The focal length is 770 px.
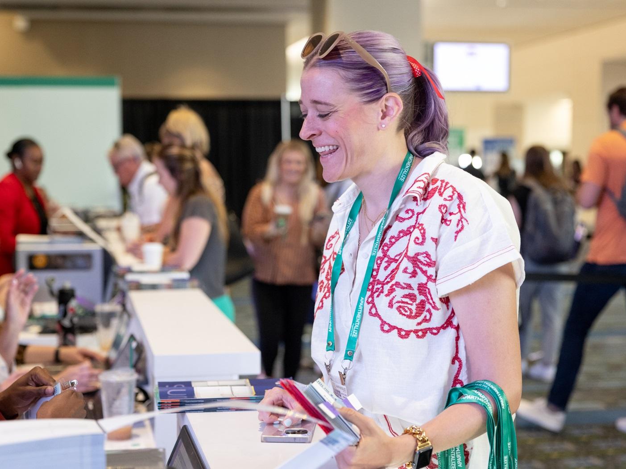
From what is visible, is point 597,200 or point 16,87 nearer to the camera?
point 597,200

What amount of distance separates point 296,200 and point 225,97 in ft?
28.1

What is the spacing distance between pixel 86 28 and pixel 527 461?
10.2 meters

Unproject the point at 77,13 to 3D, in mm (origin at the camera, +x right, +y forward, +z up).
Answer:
(-3370, 11014, 3175)

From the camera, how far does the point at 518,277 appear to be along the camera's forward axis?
1.16 m

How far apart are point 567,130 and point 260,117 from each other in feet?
29.6

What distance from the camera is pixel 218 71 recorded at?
12.3 meters

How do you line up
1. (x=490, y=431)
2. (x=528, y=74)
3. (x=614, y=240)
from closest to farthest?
1. (x=490, y=431)
2. (x=614, y=240)
3. (x=528, y=74)

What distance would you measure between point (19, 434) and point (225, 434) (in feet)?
1.48

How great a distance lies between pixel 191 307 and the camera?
83.4 inches

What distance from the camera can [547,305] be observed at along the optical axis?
16.2ft

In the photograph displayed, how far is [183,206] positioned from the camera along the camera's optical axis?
11.9ft

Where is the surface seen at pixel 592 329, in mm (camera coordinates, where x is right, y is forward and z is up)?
(2434, 6756, -825)

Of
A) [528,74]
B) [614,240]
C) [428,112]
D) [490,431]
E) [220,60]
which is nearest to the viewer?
[490,431]

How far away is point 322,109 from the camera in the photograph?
123 centimetres

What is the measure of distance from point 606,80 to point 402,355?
13.4 m

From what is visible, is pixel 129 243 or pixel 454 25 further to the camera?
pixel 454 25

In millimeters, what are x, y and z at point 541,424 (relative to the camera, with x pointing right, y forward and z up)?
(1163, 3940, -967)

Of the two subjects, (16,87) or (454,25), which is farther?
(454,25)

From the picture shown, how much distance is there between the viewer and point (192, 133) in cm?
491

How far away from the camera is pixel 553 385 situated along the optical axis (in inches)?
153

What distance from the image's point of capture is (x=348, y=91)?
121 cm

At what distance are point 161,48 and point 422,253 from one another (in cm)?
1160
